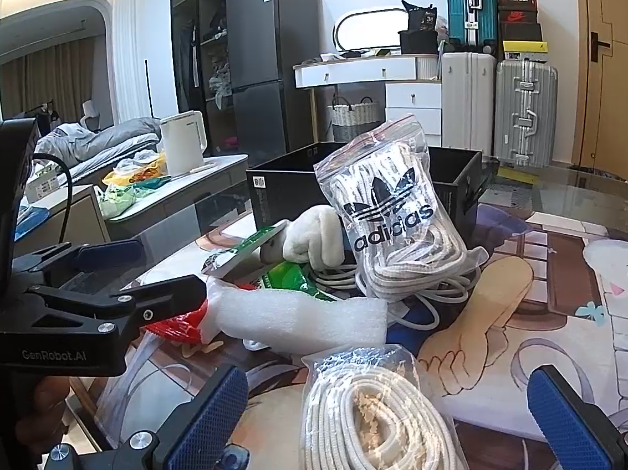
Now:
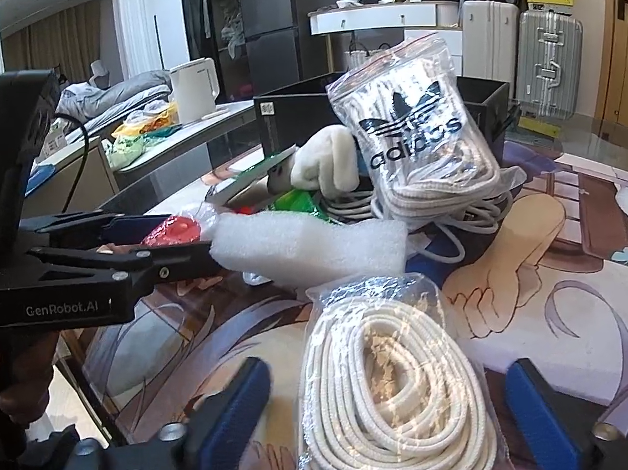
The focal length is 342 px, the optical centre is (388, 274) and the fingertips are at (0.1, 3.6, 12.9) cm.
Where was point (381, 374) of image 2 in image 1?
[368, 428]
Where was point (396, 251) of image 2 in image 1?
[378, 325]
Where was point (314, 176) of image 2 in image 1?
[304, 251]
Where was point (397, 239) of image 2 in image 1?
[378, 315]
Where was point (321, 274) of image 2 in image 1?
[315, 345]
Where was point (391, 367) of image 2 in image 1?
[376, 423]
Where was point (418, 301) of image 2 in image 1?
[398, 368]
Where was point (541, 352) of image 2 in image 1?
[507, 404]
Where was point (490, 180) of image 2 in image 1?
[457, 260]
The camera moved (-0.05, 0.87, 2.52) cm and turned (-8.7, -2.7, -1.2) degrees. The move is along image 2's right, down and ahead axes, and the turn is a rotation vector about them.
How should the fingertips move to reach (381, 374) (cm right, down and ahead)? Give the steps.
In image 1: (368, 428)
Lens distortion: small
With the camera's turn undone = (368, 428) rotated by (8.7, 2.7, 1.2) degrees = (382, 369)
Disparity in y = 369 - 374 = -5 px, too small to triangulate
Depth: about 10.8 cm
Right of the camera: about -0.3 cm
Down from the camera: about 3.3 cm
Offset = (right, down, depth) - fingertips = (-0.3, 3.3, 10.8) - (0.1, 3.6, 12.9) = (-0.4, -0.3, -2.1) cm
If I closed now, would that point be between the fingertips? yes
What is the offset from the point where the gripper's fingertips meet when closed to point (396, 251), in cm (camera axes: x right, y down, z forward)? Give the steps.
In image 1: (378, 325)
Lens distortion: small
With the camera's turn undone = (378, 325) rotated by (8.7, 2.7, 1.2) degrees = (394, 273)
Disparity in y = 273 - 251 = 22 px
Pixels from centre = 273 - 274 = -1 px
Depth = (focal length * move down - pixels from centre * move ahead) / disparity = (342 * 0.87 - (-1) * 2.52) / 22 = (297.54 - (-2.52)) / 22 = 300.06 / 22 = 13.6 cm
Right of the camera = (x - centre x) * depth / focal length = (396 - 388) * 13.6 / 342 = 0.3 cm
Down from the camera = (y - centre y) * depth / focal length = (251 - 274) * 13.6 / 342 = -0.9 cm
Offset = (right, down, depth) - fingertips = (0.3, -0.9, 13.6) - (0.1, 3.6, 12.9) = (0.2, -4.5, 0.7) cm
If I closed now, would that point be between the fingertips? no
